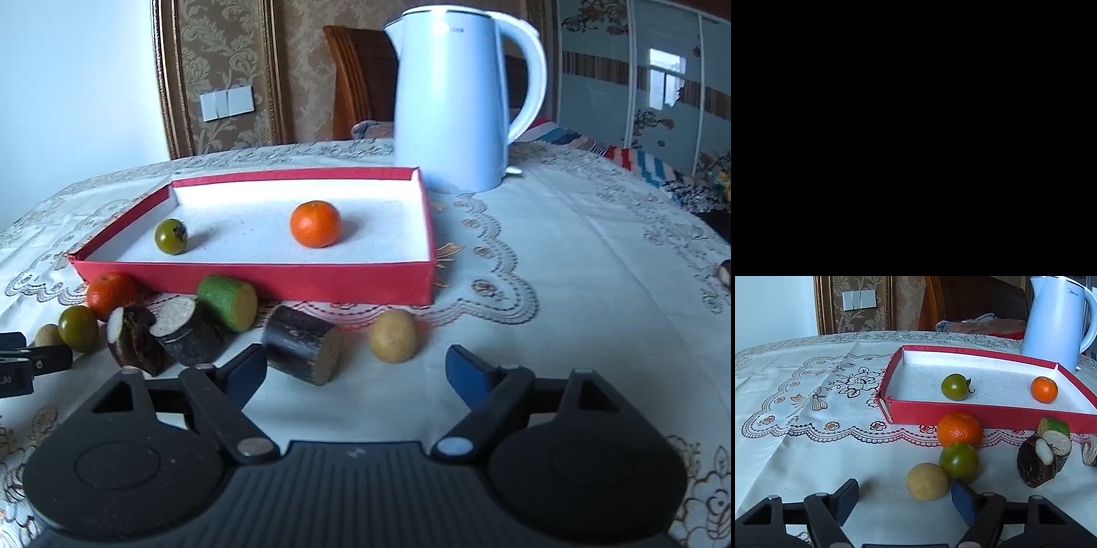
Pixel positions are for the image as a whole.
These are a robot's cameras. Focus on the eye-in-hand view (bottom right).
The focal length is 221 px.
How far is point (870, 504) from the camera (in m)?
0.16
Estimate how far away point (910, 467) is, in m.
0.19
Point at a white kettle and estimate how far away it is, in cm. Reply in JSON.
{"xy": [1058, 319], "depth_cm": 35.0}
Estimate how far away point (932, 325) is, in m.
1.18
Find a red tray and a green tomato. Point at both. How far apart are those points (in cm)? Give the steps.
Red tray: pixel (996, 412), depth: about 21.8 cm
Green tomato: pixel (956, 387), depth: about 26.5 cm
Difference across the image: about 4.8 cm
Depth difference = 26.5 - 21.8 = 4.7 cm
Distance = sqrt(difference across the image^2 + depth difference^2) = sqrt(4.8^2 + 4.7^2) = 6.7 cm
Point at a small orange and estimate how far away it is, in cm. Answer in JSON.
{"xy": [1044, 390], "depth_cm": 27.0}
